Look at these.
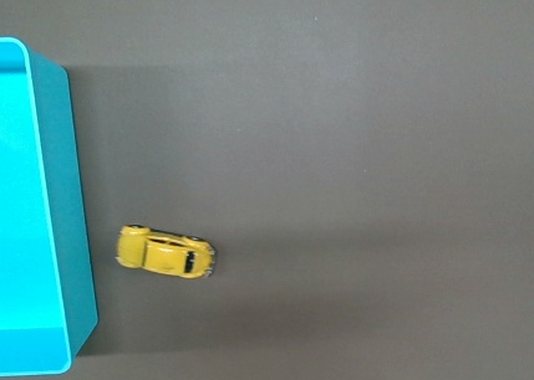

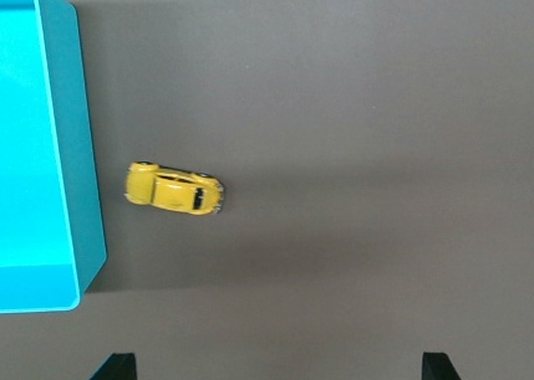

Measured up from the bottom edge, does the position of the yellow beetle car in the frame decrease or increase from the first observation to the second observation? increase
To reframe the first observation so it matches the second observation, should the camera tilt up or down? down
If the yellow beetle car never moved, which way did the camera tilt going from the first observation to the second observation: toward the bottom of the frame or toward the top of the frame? toward the bottom of the frame
